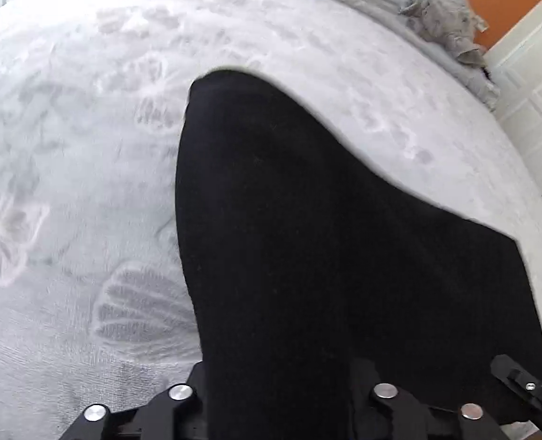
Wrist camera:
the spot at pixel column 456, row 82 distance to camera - 100 centimeters
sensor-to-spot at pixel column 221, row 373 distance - 8 centimeters
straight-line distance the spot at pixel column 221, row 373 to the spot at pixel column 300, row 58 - 39 centimeters
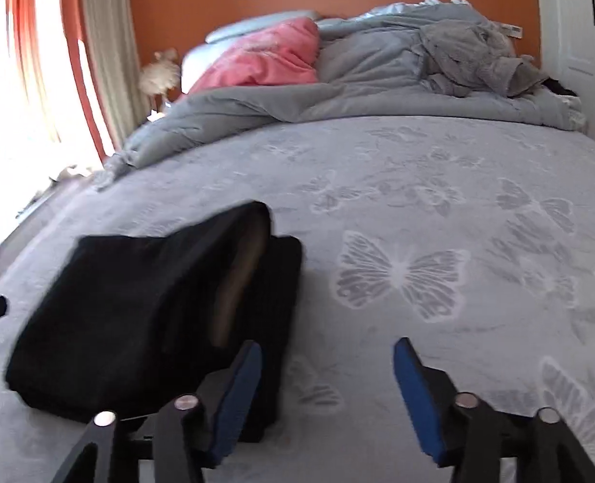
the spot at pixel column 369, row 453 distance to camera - 14 centimeters
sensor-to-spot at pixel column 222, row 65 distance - 97 centimeters
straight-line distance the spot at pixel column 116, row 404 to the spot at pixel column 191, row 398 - 11 centimeters
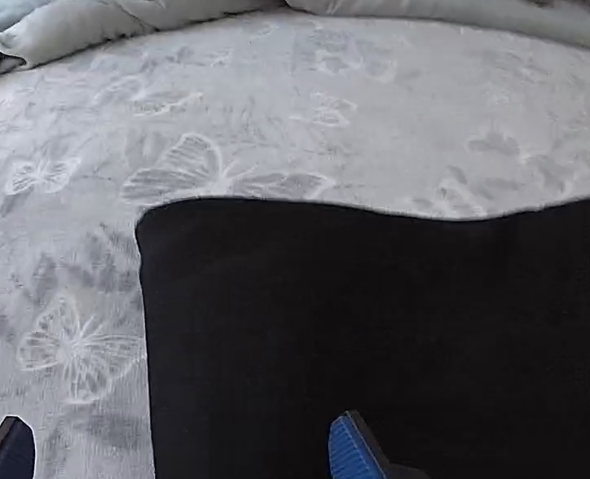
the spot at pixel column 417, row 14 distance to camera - 81 centimeters
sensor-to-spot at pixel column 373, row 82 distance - 56 centimeters
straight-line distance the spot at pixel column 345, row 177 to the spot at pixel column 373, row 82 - 22 centimeters
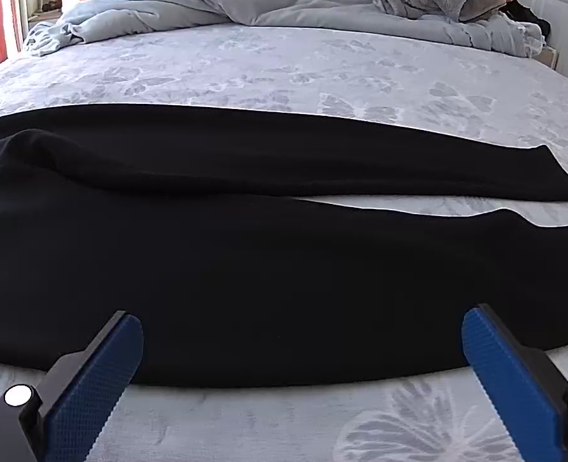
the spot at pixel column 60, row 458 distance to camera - 6 centimeters
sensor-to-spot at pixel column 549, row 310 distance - 25 centimeters
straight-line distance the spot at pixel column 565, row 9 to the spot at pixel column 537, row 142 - 184 centimeters
